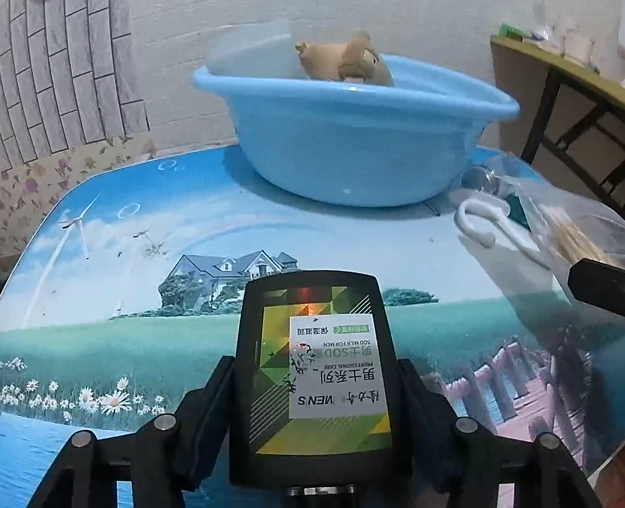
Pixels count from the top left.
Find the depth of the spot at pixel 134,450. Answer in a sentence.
The spot at pixel 134,450 is at a depth of 5.6 cm.
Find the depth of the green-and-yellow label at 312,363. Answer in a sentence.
The green-and-yellow label at 312,363 is at a depth of 9.9 cm.
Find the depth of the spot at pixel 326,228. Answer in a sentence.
The spot at pixel 326,228 is at a depth of 19.5 cm.
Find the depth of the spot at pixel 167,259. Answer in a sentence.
The spot at pixel 167,259 is at a depth of 17.4 cm.
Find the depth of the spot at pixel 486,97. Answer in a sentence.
The spot at pixel 486,97 is at a depth of 20.9 cm.
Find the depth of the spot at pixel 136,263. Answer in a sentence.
The spot at pixel 136,263 is at a depth of 17.2 cm.
